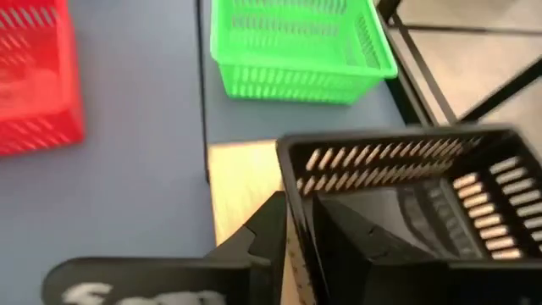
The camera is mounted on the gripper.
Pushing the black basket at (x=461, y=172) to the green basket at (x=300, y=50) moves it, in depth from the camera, farther
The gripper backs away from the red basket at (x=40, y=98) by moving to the right.
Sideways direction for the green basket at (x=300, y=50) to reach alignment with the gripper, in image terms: left.
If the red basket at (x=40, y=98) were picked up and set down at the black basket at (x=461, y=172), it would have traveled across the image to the right.
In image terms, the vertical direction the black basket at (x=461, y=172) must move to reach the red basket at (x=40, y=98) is up.
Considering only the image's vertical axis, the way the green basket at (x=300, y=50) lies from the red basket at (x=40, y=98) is up.
